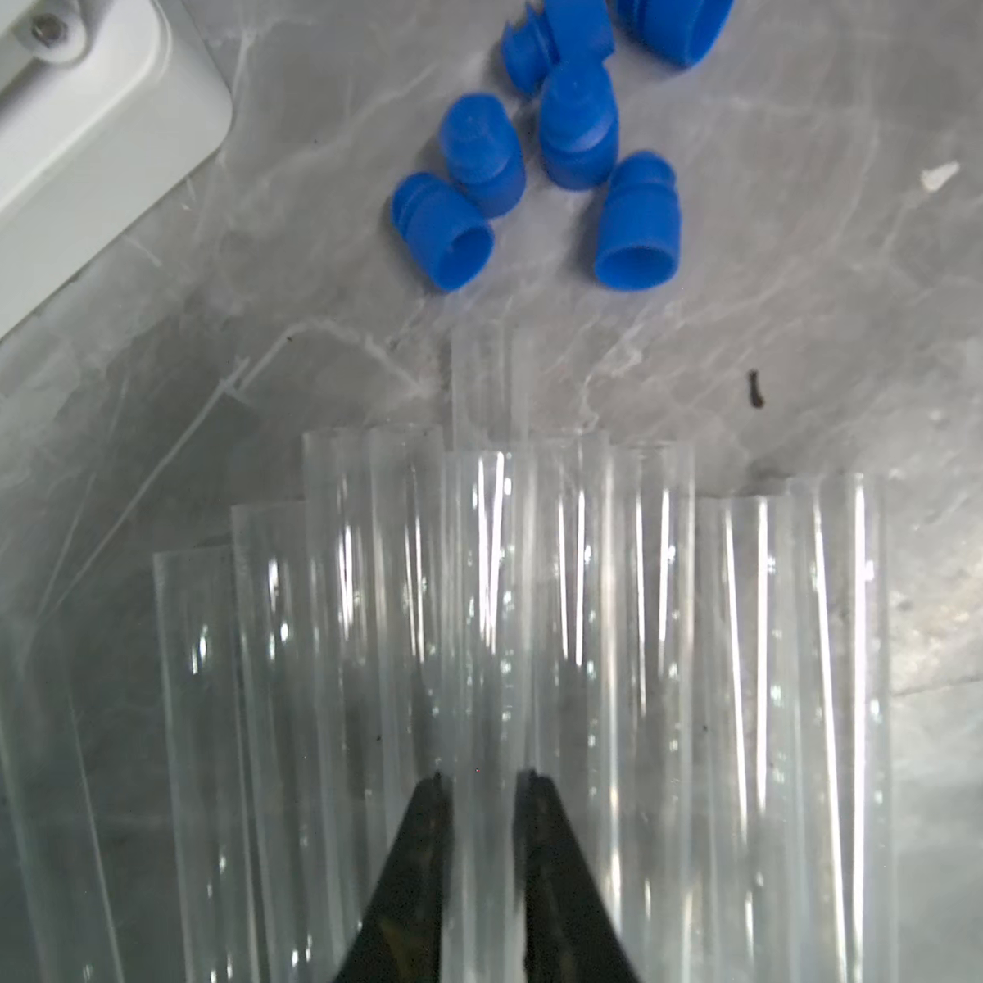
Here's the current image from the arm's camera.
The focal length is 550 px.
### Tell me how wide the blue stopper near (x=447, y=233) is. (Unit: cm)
I'd say 1.5 centimetres.

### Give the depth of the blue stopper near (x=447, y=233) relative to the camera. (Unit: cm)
Somewhere near 10.5 centimetres.

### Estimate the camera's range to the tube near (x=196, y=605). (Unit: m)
Maybe 0.133 metres.

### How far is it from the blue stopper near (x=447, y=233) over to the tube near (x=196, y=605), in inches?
Approximately 3.9 inches.

